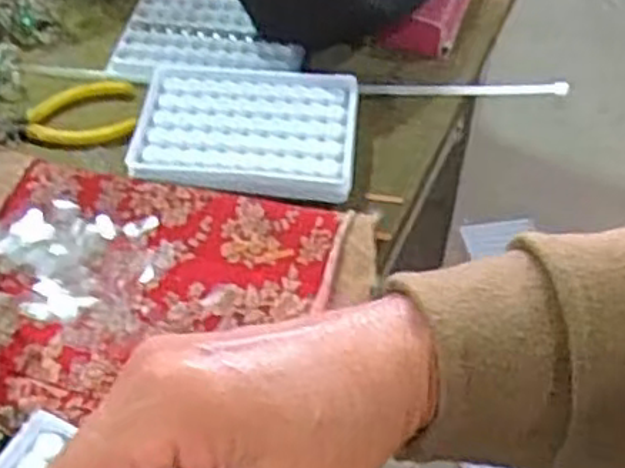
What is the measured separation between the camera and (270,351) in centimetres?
25.3

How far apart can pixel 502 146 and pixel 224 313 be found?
4.083 feet

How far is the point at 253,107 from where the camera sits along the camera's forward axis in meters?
0.524

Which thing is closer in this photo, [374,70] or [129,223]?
[129,223]

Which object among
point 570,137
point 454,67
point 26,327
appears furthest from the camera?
point 570,137

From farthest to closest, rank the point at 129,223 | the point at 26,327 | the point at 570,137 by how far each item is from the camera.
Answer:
the point at 570,137 > the point at 129,223 > the point at 26,327

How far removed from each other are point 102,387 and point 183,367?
0.180 meters

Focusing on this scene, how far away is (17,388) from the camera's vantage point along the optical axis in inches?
15.74

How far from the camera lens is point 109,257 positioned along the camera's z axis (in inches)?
18.05

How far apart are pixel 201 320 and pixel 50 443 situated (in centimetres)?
9.6

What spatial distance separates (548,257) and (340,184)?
8.54 inches

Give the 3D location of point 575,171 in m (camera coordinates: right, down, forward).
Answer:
(0.491, -0.116, 1.620)

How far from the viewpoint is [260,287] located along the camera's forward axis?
17.50 inches

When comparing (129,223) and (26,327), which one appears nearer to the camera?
(26,327)

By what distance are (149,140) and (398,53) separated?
18.4 centimetres

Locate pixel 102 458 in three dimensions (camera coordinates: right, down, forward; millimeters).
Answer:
(-57, 61, 233)

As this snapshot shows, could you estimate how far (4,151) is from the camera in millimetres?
510

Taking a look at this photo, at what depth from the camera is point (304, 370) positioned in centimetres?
25.1

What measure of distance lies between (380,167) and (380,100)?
0.191 feet

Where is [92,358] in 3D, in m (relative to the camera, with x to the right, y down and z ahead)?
(-0.107, 0.060, 0.414)

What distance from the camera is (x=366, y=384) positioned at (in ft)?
0.827

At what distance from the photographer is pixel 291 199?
1.619 feet

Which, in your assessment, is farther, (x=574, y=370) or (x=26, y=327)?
(x=26, y=327)
